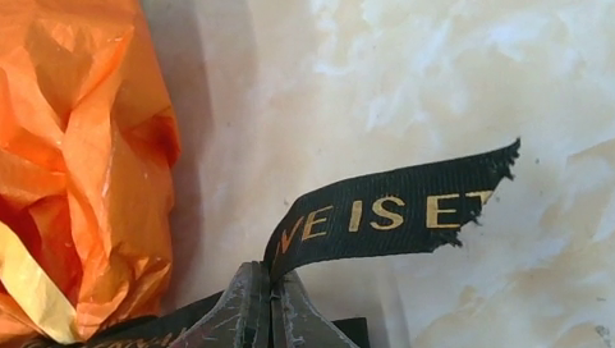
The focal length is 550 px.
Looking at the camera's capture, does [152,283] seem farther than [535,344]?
Yes

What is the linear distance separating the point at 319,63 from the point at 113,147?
0.10 metres

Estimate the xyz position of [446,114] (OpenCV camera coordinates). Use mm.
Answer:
(52, -22, 212)

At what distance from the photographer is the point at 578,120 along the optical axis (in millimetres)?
188

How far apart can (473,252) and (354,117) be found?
0.244ft

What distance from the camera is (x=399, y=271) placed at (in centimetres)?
20.7

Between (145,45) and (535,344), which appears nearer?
(535,344)

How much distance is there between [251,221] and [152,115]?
0.207ft

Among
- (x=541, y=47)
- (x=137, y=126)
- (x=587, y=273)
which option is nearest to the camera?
(x=587, y=273)

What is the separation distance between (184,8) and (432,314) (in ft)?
0.68

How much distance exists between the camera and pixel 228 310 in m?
0.10

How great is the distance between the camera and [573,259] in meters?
0.18

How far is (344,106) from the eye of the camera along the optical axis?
0.776ft

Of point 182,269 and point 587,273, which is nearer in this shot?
point 587,273

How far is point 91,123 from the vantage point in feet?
0.65

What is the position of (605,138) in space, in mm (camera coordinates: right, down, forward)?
(96, -11, 182)

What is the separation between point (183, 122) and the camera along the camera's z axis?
28.4 cm

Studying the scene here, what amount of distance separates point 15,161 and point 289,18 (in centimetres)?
13.6

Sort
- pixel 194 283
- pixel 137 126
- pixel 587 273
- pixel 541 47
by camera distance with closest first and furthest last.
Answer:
pixel 587 273, pixel 541 47, pixel 137 126, pixel 194 283

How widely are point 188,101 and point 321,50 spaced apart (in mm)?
79

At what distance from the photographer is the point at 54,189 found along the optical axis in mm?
216

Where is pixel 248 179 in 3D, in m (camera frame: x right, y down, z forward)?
(-0.027, 0.003, 0.254)

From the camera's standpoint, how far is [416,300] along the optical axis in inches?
7.92
